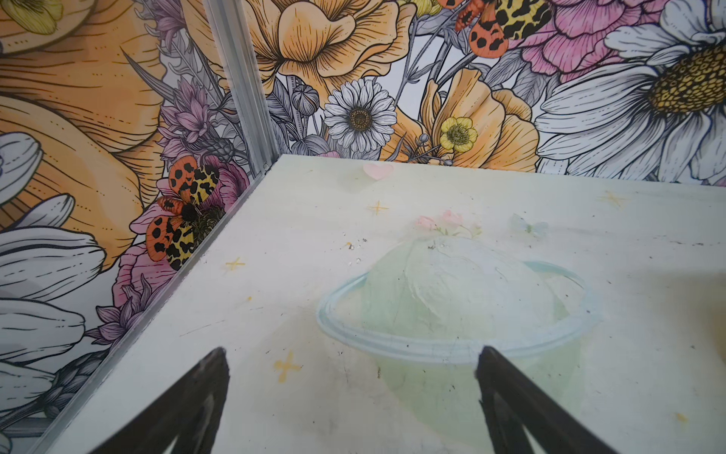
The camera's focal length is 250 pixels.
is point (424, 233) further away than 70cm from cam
No

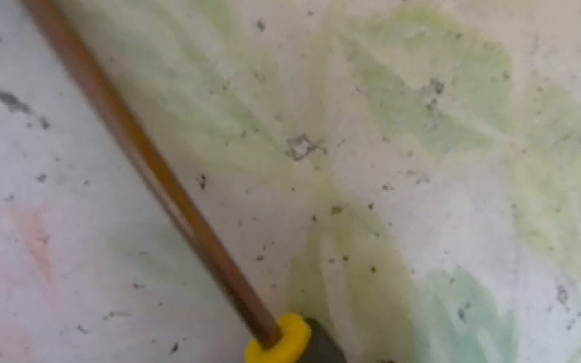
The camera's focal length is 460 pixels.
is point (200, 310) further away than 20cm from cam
No

